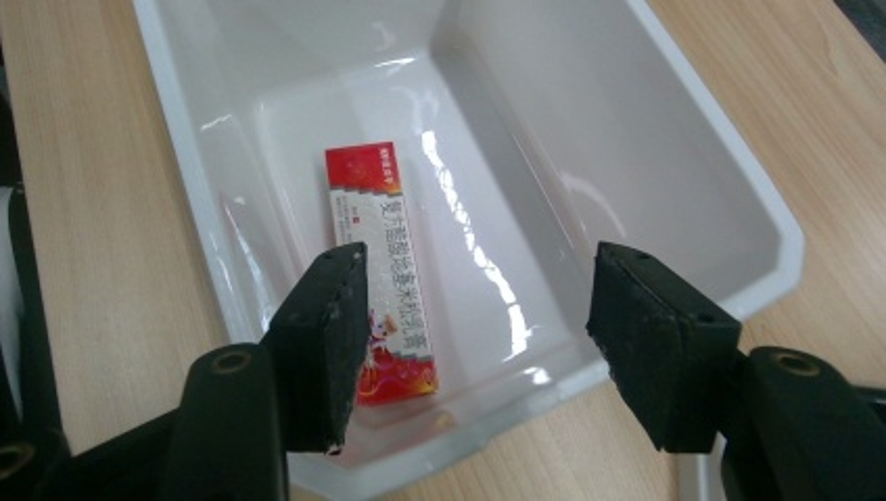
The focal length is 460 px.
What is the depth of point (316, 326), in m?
0.070
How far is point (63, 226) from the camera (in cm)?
26.2
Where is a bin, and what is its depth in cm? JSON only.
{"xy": [757, 213], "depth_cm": 15.6}
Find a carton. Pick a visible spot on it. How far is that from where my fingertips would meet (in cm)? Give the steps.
Where the fingertips would meet: at (478, 276), depth ≈ 11.2 cm
Carton: at (381, 272), depth ≈ 23.6 cm
Forward = object depth − fingertip depth = 23.6 − 11.2 = 12.4 cm
Right of the fingertips ≈ -4.0 cm
Down from the fingertips ≈ 0.5 cm
Distance = √(forward² + right² + down²) = √(12.4² + (-4.0)² + 0.5²) = 13.0 cm
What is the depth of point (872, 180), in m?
0.318
